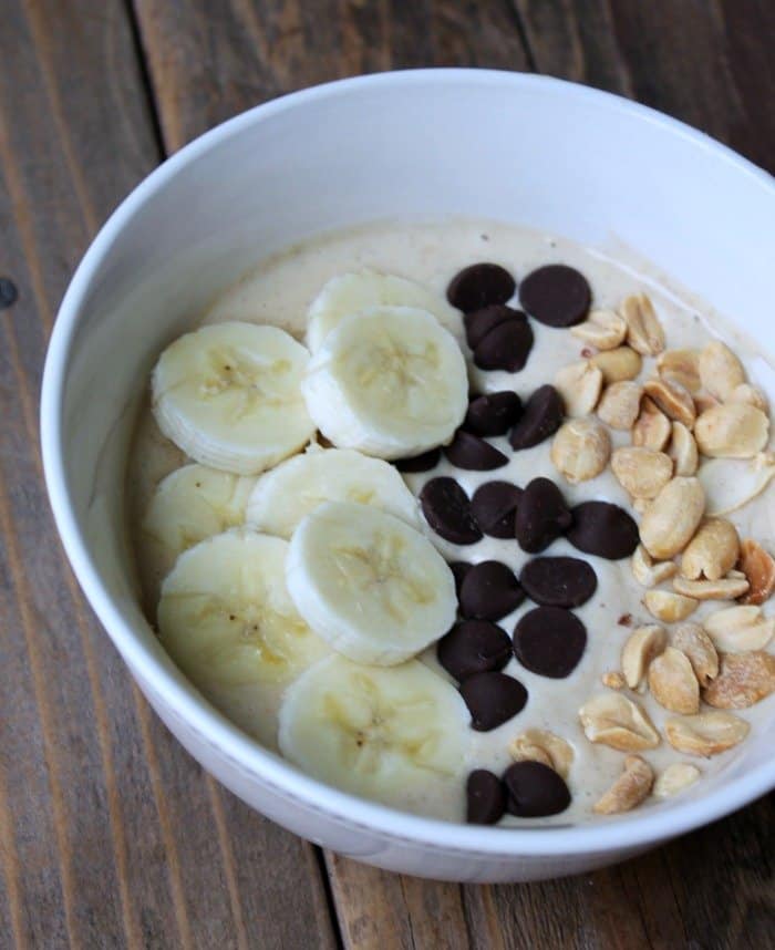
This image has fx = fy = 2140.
Tell me the actual length of the banana slice seen at (236,626). Give it in inches. Just the number.
1.6
Tell me the actual length of the roasted peanut seen at (705,732). Give it in inches. Just the number.
0.6
Find the depth of the banana slice seen at (236,626). Give it in inches. Just the number.
15.6
How wide is the roasted peanut seen at (705,732), so I know how far to open the claw, in inches? Just the number.
0.3
Where along the depth axis is the roasted peanut seen at (705,732), counting from the camera, in inches? Just the number.
15.6
